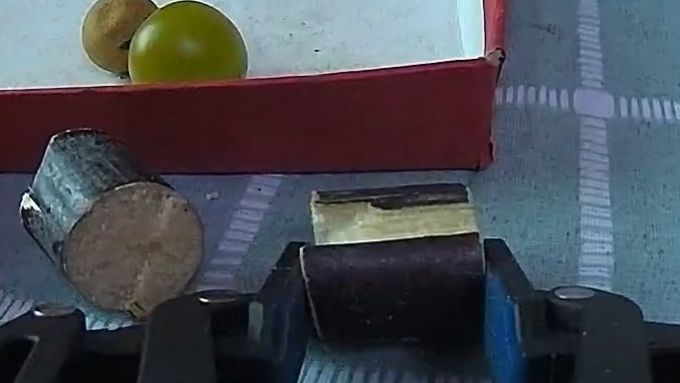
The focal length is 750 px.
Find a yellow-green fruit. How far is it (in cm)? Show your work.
Pixel: (183, 42)
Edge pixels: (131, 41), (243, 41)
Size in the image = 243 - 131 = 112 px
Physical size ~ 3.4 cm
Depth = focal length * physical size / size in the image = 750 * 3.4 / 112 = 22.8 cm
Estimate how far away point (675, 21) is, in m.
0.265
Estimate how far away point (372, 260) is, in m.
0.128
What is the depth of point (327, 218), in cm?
13.5
